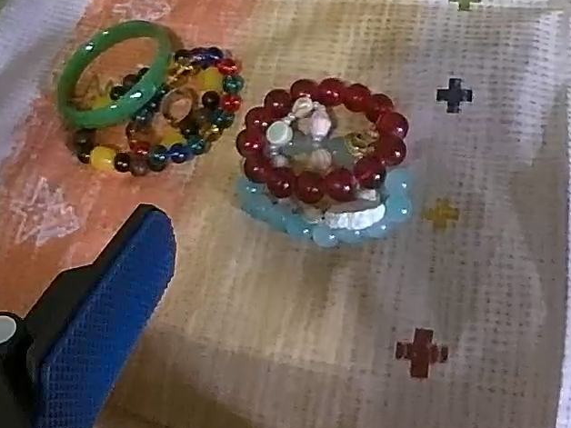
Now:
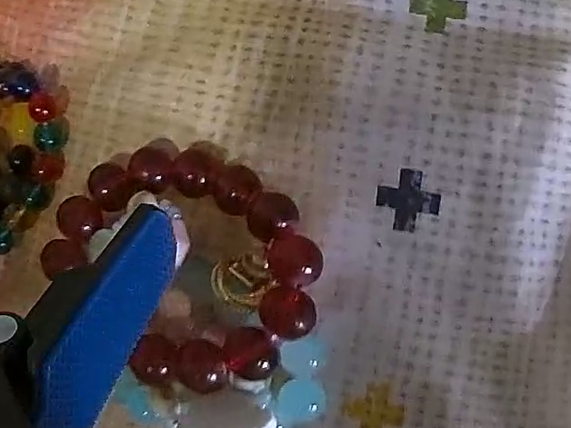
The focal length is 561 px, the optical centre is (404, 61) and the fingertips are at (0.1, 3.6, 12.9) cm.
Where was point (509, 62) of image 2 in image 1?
[506, 20]
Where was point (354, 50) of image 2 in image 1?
[419, 22]
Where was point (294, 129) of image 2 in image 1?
[387, 65]
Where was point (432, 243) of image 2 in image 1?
[468, 117]
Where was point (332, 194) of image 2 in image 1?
[410, 96]
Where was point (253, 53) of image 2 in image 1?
[360, 29]
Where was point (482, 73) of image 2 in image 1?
[491, 27]
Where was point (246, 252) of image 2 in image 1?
[364, 129]
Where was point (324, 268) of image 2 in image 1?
[408, 133]
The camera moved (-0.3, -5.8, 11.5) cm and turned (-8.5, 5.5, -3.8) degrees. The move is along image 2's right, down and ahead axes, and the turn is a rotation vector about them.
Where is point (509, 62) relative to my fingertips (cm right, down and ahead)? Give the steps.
In image 1: (506, 20)
Lens distortion: small
With the camera's turn undone = (506, 20) rotated by (8.5, -5.5, 3.8) degrees = (458, -59)
Parallax in y = -59 - 62 = -121 px
Pixels from centre = -59 - 61 = -120 px
Depth = (focal length × move down - pixels from centre × move ahead) / parallax = (561 × (-5.8) - (-120) × 11.5) / (-121) = (-3253.8 - (-1380)) / (-121) = -1873.8 / (-121) = 15.5 cm
Right of the camera = (x - centre x) × depth / focal length = (509 - 404) × 15.5 / 561 = 2.9 cm
Down from the camera = (y - centre y) × depth / focal length = (62 - 61) × 15.5 / 561 = 0.0 cm
From the fingertips = (right, down, depth) - fingertips = (2.9, 0.0, 15.5) - (0.1, 3.6, 12.9) = (2.8, -3.6, 2.6) cm
Would the fingertips close on that exact spot? no
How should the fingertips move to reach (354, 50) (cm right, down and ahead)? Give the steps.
In image 1: (419, 22)
Lens distortion: small
With the camera's turn undone = (419, 22) rotated by (8.5, -5.5, 3.8) degrees = (370, -64)
Parallax in y = -64 - 50 = -114 px
Pixels from centre = -64 - 61 = -125 px
Depth = (focal length × move down - pixels from centre × move ahead) / parallax = (561 × (-5.8) - (-125) × 11.5) / (-114) = (-3253.8 - (-1437.5)) / (-114) = -1816.3 / (-114) = 15.9 cm
Right of the camera = (x - centre x) × depth / focal length = (354 - 404) × 15.9 / 561 = -1.4 cm
Down from the camera = (y - centre y) × depth / focal length = (50 - 61) × 15.9 / 561 = -0.3 cm
From the fingertips = (right, down, depth) - fingertips = (-1.4, -0.3, 15.9) - (0.1, 3.6, 12.9) = (-1.5, -3.9, 3.0) cm
Would the fingertips close on that exact spot? no
